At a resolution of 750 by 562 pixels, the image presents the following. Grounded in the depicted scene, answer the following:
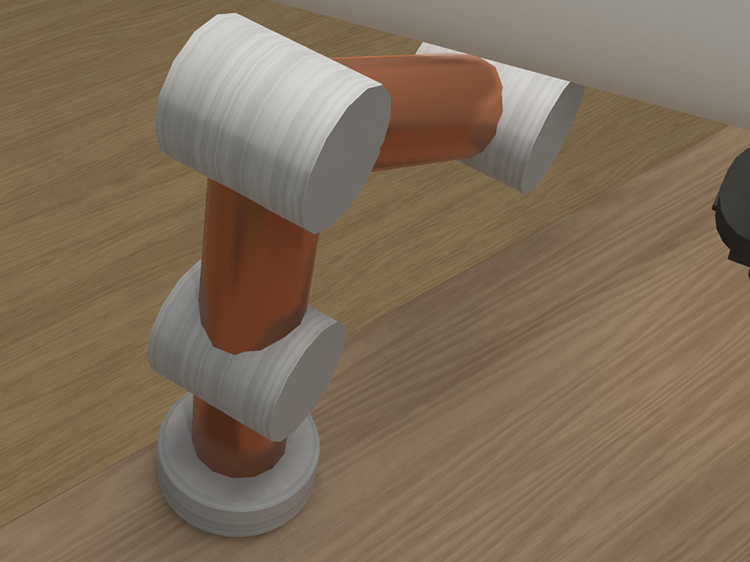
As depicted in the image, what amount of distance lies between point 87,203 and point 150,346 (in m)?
1.234

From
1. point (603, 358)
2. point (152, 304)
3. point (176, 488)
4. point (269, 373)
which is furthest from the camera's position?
point (152, 304)

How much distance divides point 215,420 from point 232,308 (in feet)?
0.305

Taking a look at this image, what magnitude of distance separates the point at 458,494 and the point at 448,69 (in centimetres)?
28.0

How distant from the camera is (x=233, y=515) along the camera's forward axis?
69.8 centimetres

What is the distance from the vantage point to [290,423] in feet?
2.160

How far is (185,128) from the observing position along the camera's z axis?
534 millimetres

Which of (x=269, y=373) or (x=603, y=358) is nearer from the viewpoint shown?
(x=269, y=373)

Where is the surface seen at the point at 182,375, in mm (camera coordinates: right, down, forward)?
(-101, 50, 644)

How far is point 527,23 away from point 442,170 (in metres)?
1.685

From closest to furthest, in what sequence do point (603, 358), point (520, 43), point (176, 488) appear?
point (520, 43) → point (176, 488) → point (603, 358)

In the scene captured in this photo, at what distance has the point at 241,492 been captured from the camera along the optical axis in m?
0.700

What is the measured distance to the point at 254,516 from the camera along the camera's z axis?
702mm

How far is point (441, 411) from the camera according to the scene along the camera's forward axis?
0.802 metres

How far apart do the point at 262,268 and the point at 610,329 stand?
366 millimetres

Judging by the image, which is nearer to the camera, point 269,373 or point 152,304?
point 269,373

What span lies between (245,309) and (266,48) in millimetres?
135

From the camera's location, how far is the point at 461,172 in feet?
6.519

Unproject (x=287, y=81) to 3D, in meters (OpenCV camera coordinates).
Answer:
(-0.037, -0.085, 0.520)

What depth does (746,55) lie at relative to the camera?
336 mm

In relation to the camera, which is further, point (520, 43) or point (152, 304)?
point (152, 304)

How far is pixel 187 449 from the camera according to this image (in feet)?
2.345

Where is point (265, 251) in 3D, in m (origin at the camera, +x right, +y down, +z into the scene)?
(-0.051, -0.014, 0.574)
